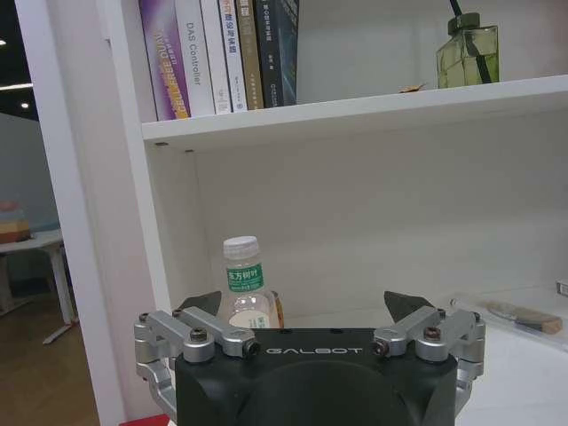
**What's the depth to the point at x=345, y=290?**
0.67m

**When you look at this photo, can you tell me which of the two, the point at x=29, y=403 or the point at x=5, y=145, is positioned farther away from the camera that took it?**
the point at x=5, y=145

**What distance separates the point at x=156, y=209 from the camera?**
0.40m

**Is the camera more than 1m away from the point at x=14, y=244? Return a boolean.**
true

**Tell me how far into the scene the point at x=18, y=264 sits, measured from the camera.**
3.63m

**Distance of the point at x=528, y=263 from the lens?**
0.67m

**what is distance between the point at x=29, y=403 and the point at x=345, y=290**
1.97m

